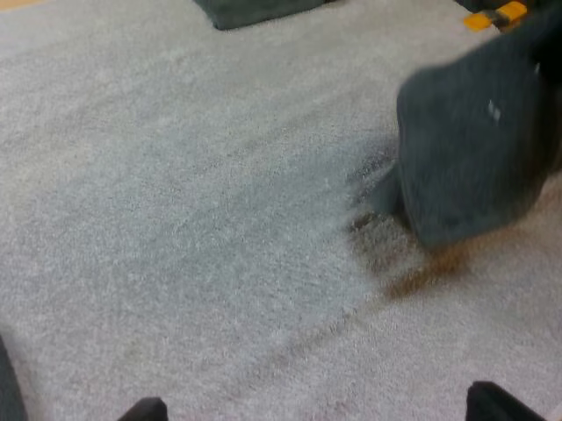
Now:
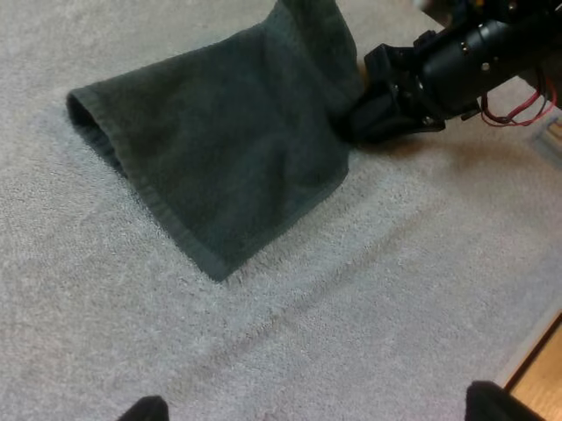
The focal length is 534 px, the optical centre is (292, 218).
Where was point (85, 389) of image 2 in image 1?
[175, 368]
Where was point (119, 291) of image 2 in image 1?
[207, 286]
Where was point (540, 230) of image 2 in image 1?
out of view
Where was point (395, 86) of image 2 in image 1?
moved
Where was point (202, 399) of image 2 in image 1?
[277, 384]
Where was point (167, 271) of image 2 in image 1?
[249, 270]
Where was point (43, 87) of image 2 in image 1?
[150, 118]
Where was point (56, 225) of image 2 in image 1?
[157, 230]
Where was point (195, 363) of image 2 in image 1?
[272, 352]
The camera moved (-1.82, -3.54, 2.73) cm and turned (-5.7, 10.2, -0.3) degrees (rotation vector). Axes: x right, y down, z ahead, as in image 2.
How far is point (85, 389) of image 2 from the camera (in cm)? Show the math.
In image 1: (175, 368)
Lens distortion: small
With the camera's turn undone = (175, 368) rotated by (5.7, -10.2, 0.3) degrees = (74, 318)
Parallax in y = 318 - 389 = -71 px
Pixels from centre = 318 - 218 = 100 px
Depth = (focal length * move down - pixels from centre * move ahead) / parallax = (534 * (-3.54) - 100 * 2.73) / (-71) = (-1890.36 - 273) / (-71) = -2163.36 / (-71) = 30.5 cm
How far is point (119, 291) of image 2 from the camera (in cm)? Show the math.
In image 1: (207, 286)
Lens distortion: small
With the camera's turn undone = (207, 286) rotated by (5.7, -10.2, 0.3) degrees = (106, 234)
Parallax in y = 234 - 291 = -57 px
Pixels from centre = 234 - 218 = 16 px
Depth = (focal length * move down - pixels from centre * move ahead) / parallax = (534 * (-3.54) - 16 * 2.73) / (-57) = (-1890.36 - 43.68) / (-57) = -1934.04 / (-57) = 33.9 cm
